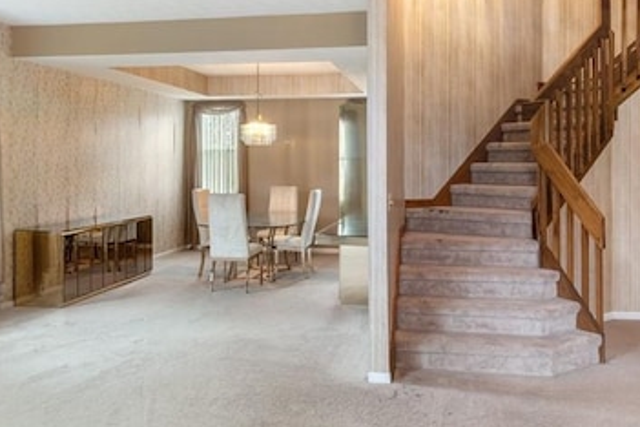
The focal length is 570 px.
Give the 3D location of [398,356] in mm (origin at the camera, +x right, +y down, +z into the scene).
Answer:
(515, 921, 3768)

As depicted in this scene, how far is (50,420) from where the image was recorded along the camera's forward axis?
302 cm

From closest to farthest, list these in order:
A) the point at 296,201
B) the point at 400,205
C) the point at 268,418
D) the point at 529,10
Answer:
the point at 268,418
the point at 400,205
the point at 529,10
the point at 296,201

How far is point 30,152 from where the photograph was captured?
559 centimetres

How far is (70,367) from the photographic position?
3.79 m

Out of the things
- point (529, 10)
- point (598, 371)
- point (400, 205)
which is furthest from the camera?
point (529, 10)

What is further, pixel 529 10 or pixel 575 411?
pixel 529 10

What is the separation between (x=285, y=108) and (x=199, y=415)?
659 centimetres

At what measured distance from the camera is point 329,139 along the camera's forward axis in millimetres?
9008

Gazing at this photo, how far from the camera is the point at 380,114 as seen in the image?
3.36 m

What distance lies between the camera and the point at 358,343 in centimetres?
423

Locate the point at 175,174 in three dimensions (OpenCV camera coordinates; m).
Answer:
(-2.21, -0.62, 8.83)

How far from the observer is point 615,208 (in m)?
4.95

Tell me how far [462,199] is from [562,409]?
2.37 metres

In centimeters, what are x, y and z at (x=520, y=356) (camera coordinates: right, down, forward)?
(126, 88, 360)

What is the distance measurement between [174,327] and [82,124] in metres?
2.99

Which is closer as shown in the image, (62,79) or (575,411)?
(575,411)

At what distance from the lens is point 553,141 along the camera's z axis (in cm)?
495

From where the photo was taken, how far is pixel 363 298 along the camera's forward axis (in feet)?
17.7

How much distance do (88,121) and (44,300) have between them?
2.14 metres

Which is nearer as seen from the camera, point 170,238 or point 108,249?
point 108,249

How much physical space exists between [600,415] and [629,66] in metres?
3.15

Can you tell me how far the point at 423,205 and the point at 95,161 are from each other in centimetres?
388
